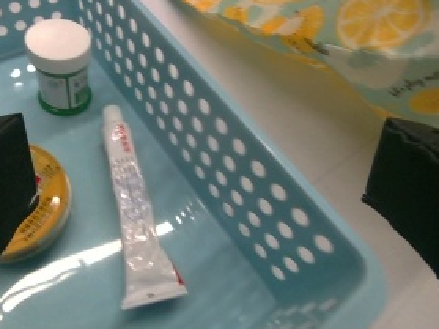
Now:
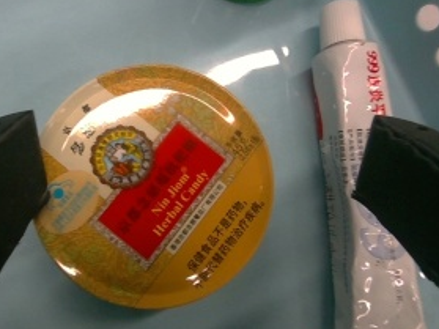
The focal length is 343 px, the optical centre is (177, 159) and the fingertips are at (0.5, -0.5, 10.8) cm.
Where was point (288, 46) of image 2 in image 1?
[91, 133]
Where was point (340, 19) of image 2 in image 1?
[109, 114]
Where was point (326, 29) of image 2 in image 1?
[103, 120]
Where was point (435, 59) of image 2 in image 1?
[158, 125]
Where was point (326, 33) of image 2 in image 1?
[103, 122]
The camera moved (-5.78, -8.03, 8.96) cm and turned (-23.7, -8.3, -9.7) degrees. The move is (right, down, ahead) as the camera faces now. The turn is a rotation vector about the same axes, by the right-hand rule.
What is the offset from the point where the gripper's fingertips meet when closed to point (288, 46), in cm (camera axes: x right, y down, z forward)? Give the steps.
In image 1: (91, 133)
Lens distortion: small
With the camera's turn undone = (91, 133) rotated by (23.7, 8.3, 9.7) degrees = (154, -33)
Shift in x = 154 - 288 = -134 px
Pixels from centre = 154 - 177 = -23 px
Depth = (focal length * move right - pixels from centre * move ahead) / shift = (343 * (-5.78) - (-23) * 8.96) / (-134) = (-1982.54 - (-206.08)) / (-134) = -1776.46 / (-134) = 13.3 cm
Right of the camera = (x - centre x) * depth / focal length = (288 - 177) * 13.3 / 343 = 4.3 cm
Down from the camera = (y - centre y) * depth / focal length = (46 - 159) * 13.3 / 343 = -4.4 cm
From the fingertips = (right, down, depth) - fingertips = (4.3, -4.4, 13.3) - (0.5, -0.5, 10.8) = (3.8, -3.9, 2.5) cm
Is that point where the fingertips would close? no
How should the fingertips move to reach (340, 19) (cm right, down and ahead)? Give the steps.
In image 1: (109, 114)
Lens distortion: small
With the camera's turn undone = (109, 114) rotated by (23.7, 8.3, 9.7) degrees = (176, -54)
Shift in x = 176 - 340 = -164 px
Pixels from centre = 176 - 177 = -1 px
Depth = (focal length * move right - pixels from centre * move ahead) / shift = (343 * (-5.78) - (-1) * 8.96) / (-164) = (-1982.54 - (-8.96)) / (-164) = -1973.58 / (-164) = 12.0 cm
Right of the camera = (x - centre x) * depth / focal length = (340 - 177) * 12.0 / 343 = 5.7 cm
Down from the camera = (y - centre y) * depth / focal length = (19 - 159) * 12.0 / 343 = -4.9 cm
From the fingertips = (right, down, depth) - fingertips = (5.7, -4.9, 12.0) - (0.5, -0.5, 10.8) = (5.2, -4.4, 1.2) cm
Is that point where the fingertips would close? no
